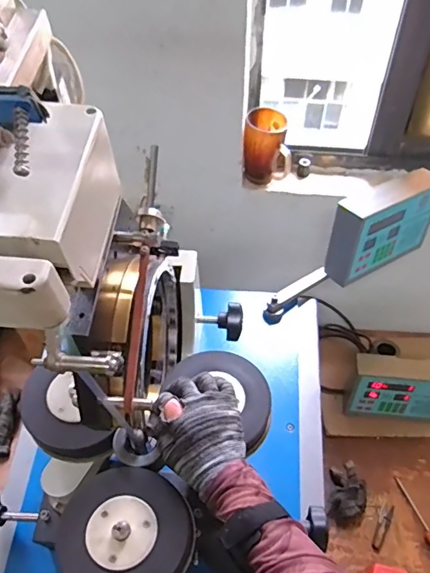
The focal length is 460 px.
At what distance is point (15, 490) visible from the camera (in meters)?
0.685

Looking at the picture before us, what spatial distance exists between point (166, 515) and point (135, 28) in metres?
0.716

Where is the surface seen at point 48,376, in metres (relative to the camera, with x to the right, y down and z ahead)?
(-0.198, 0.110, 0.559)

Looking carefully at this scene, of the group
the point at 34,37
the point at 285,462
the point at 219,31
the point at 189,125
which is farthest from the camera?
the point at 189,125

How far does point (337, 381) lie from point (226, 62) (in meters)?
0.664

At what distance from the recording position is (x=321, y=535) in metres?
0.575

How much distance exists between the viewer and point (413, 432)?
95.9cm

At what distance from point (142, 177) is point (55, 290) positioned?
76.2cm

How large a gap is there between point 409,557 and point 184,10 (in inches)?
39.05

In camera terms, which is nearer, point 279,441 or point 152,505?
point 152,505

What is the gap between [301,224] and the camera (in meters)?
0.984

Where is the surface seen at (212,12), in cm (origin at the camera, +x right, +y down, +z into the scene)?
(-0.1, -40.5, 77.5)

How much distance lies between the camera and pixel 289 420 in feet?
2.459

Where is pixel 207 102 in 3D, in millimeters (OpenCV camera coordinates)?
(-10, -311, 863)

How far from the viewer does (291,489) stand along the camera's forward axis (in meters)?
0.676

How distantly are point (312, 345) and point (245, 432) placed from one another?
0.372m

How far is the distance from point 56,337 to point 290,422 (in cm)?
52.5

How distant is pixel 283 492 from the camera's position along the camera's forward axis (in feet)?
2.222

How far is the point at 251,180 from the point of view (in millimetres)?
958

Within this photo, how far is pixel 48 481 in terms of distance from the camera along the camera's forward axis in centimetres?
57.9

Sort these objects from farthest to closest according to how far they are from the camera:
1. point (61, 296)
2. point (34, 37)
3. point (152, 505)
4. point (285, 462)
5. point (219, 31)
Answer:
1. point (219, 31)
2. point (285, 462)
3. point (152, 505)
4. point (34, 37)
5. point (61, 296)

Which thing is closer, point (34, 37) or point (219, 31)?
point (34, 37)

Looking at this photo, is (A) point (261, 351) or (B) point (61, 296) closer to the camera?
(B) point (61, 296)
